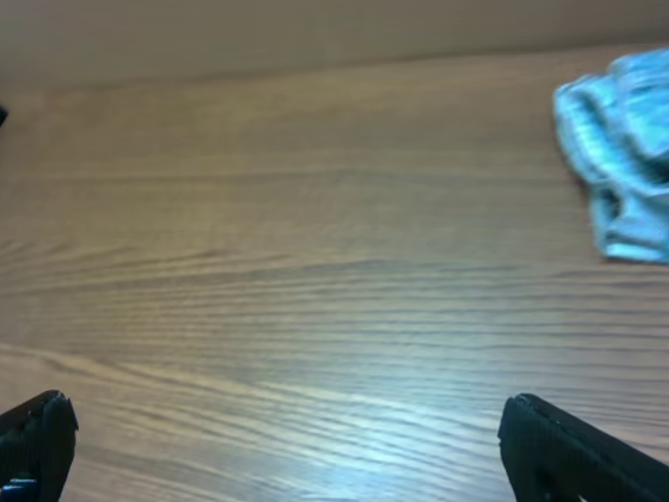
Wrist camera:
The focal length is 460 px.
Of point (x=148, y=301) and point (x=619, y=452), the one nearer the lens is point (x=619, y=452).
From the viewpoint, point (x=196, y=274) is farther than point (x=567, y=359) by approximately 81 mm.
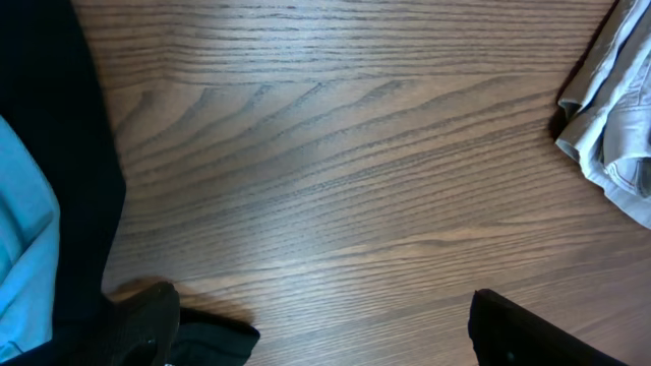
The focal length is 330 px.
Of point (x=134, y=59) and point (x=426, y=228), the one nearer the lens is point (x=134, y=59).
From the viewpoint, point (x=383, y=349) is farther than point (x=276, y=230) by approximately 76 mm.
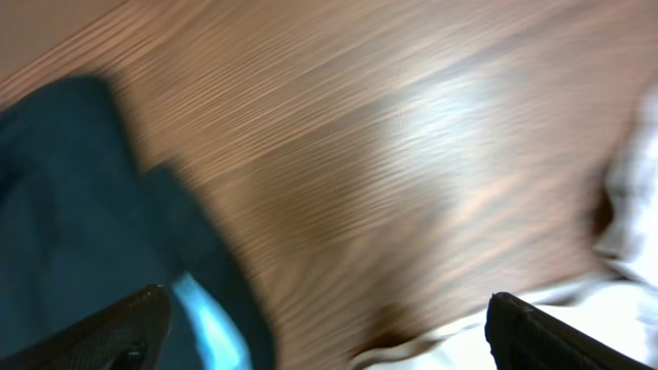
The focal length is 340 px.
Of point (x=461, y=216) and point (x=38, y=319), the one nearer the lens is point (x=461, y=216).
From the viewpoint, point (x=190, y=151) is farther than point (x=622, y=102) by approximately 59 mm.
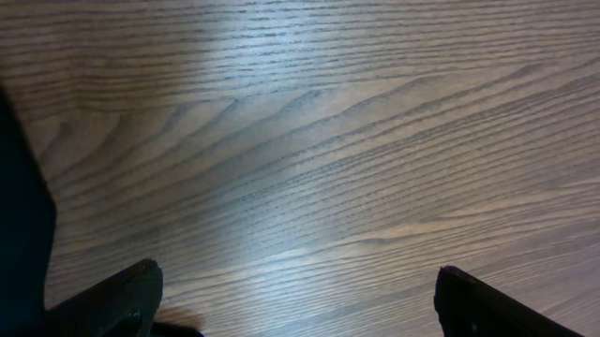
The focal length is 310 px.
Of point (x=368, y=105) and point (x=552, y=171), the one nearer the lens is point (x=368, y=105).
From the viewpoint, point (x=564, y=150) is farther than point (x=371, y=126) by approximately 63 mm.
